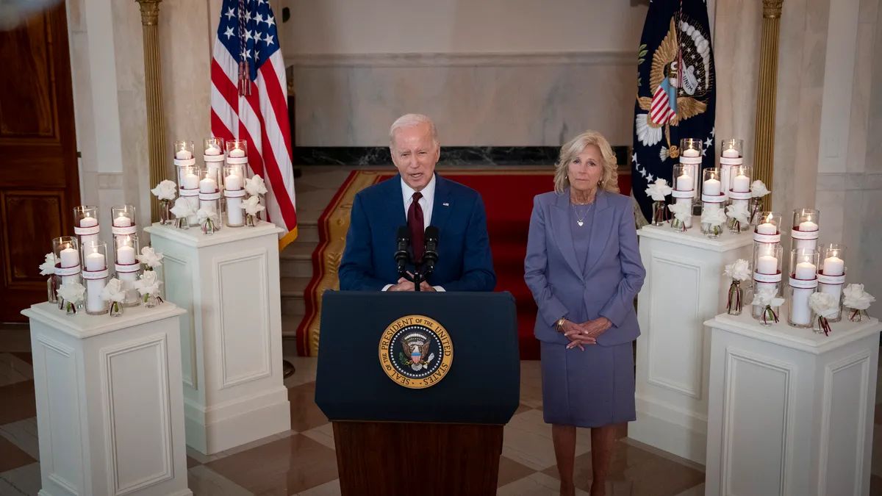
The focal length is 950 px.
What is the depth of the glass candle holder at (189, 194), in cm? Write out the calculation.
Opposite edges: (189, 165), (192, 226)
Real size ~ 33.9 cm
Apparent size = sqrt((192 - 189)**2 + (226 - 165)**2) = 61 px
Depth = focal length * real size / apparent size = 950 * 33.9 / 61 = 528.0 cm
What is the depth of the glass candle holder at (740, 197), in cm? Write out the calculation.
Opposite edges: (740, 164), (737, 232)
Real size ~ 36.4 cm
Apparent size = sqrt((740 - 737)**2 + (232 - 164)**2) = 68 px
Depth = focal length * real size / apparent size = 950 * 36.4 / 68 = 508.5 cm
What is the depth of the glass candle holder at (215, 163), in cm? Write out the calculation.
Opposite edges: (219, 138), (218, 189)
Real size ~ 29.7 cm
Apparent size = sqrt((219 - 218)**2 + (189 - 138)**2) = 51 px
Depth = focal length * real size / apparent size = 950 * 29.7 / 51 = 553.2 cm
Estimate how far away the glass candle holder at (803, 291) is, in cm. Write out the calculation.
Opposite edges: (803, 248), (802, 327)
Real size ~ 34.7 cm
Apparent size = sqrt((803 - 802)**2 + (327 - 248)**2) = 79 px
Depth = focal length * real size / apparent size = 950 * 34.7 / 79 = 417.3 cm
